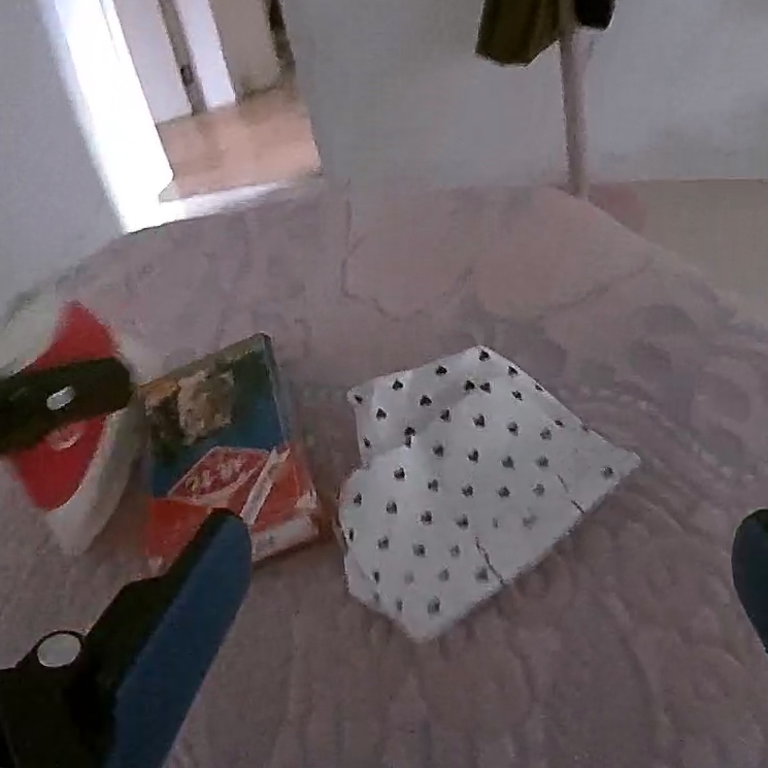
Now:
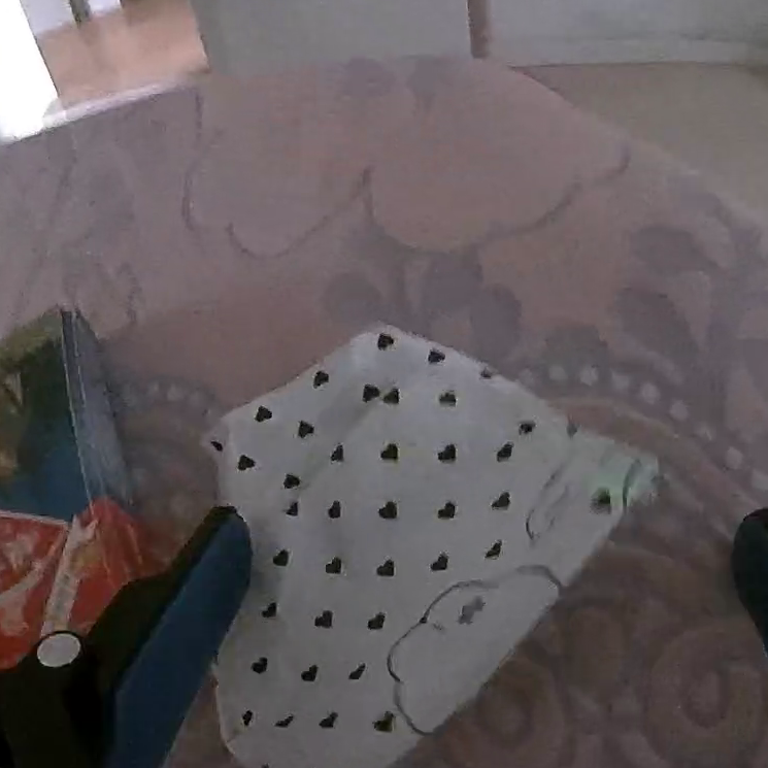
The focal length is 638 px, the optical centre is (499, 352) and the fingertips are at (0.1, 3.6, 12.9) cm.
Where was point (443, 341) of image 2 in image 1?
[517, 364]
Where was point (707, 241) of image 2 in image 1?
[695, 315]
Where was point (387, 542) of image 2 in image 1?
[470, 475]
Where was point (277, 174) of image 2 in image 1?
[409, 265]
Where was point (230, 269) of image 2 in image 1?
[375, 325]
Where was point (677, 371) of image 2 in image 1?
[659, 392]
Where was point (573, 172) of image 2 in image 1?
[611, 269]
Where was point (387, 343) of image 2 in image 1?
[484, 357]
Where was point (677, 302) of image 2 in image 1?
[667, 352]
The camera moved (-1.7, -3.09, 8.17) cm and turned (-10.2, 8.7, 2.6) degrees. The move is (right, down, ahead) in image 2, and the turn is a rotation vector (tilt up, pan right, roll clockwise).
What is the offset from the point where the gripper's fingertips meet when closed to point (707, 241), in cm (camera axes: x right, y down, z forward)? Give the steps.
Same point in image 1: (695, 315)
Lens distortion: small
With the camera's turn undone = (695, 315) rotated by (10.2, -8.7, -2.6) degrees = (592, 195)
Parallax in x = 592 - 707 = -115 px
Pixels from centre = 592 - 499 = 93 px
Depth = (focal length · move right - pixels from centre · move ahead) / parallax = (638 · (-1.7) - 93 · 8.17) / (-115) = (-1084.6 - 759.81) / (-115) = -1844.41 / (-115) = 16.0 cm
Right of the camera ≈ 5.5 cm
Down from the camera ≈ -2.9 cm
Offset = (right, down, depth) - fingertips = (5.5, -2.9, 16.0) - (0.1, 3.6, 12.9) = (5.4, -6.5, 3.1) cm
Between the fingers? no
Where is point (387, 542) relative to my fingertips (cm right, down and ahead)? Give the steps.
Same point in image 1: (470, 475)
Lens distortion: small
With the camera's turn undone = (470, 475) rotated by (10.2, -8.7, -2.6) degrees = (376, 364)
Parallax in y = 364 - 542 = -178 px
Pixels from centre = 364 - 352 = 12 px
Depth = (focal length · move down - pixels from centre · move ahead) / parallax = (638 · (-3.09) - 12 · 8.17) / (-178) = (-1971.42 - 98.04) / (-178) = -2069.46 / (-178) = 11.6 cm
Right of the camera ≈ -2.1 cm
Down from the camera ≈ 3.6 cm
Offset = (right, down, depth) - fingertips = (-2.1, 3.6, 11.6) - (0.1, 3.6, 12.9) = (-2.2, 0.0, -1.3) cm
Between the fingers? maybe
